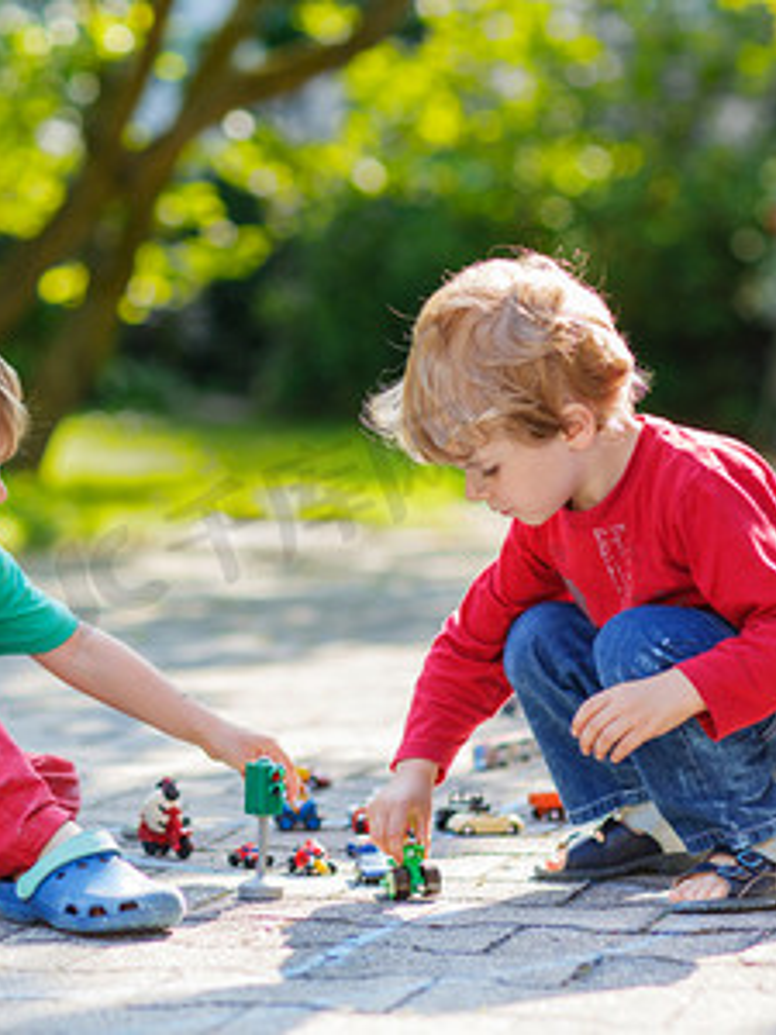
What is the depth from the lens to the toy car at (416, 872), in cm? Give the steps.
Edge pixels: (411, 835), (411, 899)
Physical size parallel to the image plane ≈ 9.9 cm
Apparent size = 899 − 835 = 64 px
Focal length ≈ 2010 px
Distance from the camera = focal length × physical size / apparent size = 2010 × 9.9 / 64 = 310.9 cm
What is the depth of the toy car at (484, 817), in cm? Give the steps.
Edge pixels: (436, 822), (523, 822)
Physical size parallel to the image plane ≈ 16.1 cm
Apparent size = 523 − 436 = 87 px
Distance from the camera = focal length × physical size / apparent size = 2010 × 16.1 / 87 = 372.0 cm
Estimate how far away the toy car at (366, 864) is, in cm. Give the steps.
Edge pixels: (362, 837), (362, 885)
Physical size parallel to the image plane ≈ 7.9 cm
Apparent size = 885 − 837 = 48 px
Distance from the camera = focal length × physical size / apparent size = 2010 × 7.9 / 48 = 330.8 cm
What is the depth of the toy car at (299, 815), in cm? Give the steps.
Edge pixels: (275, 819), (322, 819)
Physical size parallel to the image plane ≈ 8.8 cm
Apparent size = 322 − 275 = 47 px
Distance from the camera = focal length × physical size / apparent size = 2010 × 8.8 / 47 = 376.3 cm
